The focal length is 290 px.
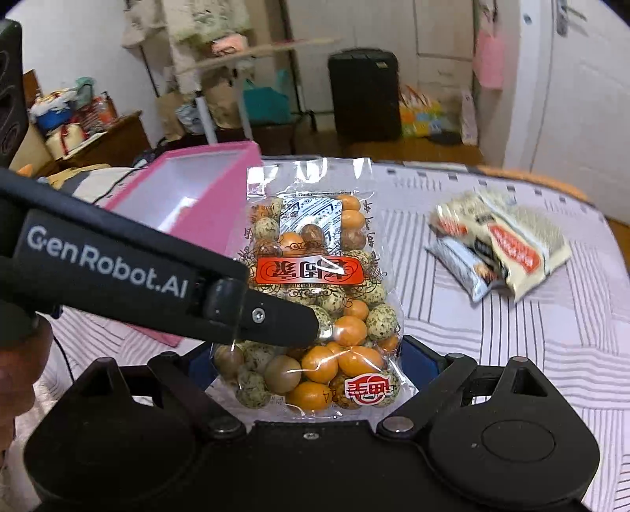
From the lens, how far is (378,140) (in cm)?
148.2

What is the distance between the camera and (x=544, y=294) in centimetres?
25.7

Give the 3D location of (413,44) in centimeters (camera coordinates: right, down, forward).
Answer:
(56.6, -125.8, 117.1)

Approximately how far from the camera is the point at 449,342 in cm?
25.2

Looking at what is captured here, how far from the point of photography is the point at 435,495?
3.6 centimetres

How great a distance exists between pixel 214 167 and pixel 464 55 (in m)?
1.620

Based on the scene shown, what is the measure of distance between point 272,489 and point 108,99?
1.594 meters

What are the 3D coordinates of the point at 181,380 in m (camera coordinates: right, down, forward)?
(-0.037, 0.031, 0.075)

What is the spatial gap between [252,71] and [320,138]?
0.633 metres

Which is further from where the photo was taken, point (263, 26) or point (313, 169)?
point (263, 26)

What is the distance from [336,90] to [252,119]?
0.467m

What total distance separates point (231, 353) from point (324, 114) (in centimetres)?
179.0

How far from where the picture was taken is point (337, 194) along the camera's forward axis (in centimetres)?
17.3

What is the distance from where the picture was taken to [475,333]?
0.251 m

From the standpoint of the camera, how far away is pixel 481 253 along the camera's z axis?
0.287 m

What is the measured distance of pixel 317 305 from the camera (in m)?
0.128

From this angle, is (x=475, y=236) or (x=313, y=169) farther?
(x=475, y=236)

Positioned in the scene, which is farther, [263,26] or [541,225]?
[263,26]

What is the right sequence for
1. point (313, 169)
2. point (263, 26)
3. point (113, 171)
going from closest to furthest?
point (313, 169)
point (113, 171)
point (263, 26)

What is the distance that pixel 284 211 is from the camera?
16.7cm

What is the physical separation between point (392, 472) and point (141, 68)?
215.1 centimetres

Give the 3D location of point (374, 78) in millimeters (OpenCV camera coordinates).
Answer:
(320, -974, 1206)

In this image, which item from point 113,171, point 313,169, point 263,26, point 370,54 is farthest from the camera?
point 263,26
